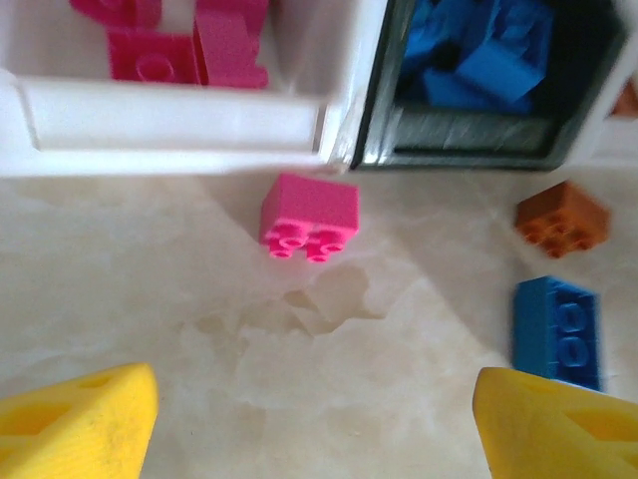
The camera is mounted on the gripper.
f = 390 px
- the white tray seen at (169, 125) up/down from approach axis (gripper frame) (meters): up: 0.05
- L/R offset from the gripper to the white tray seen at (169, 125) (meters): left: 0.05
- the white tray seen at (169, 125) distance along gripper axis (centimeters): 6
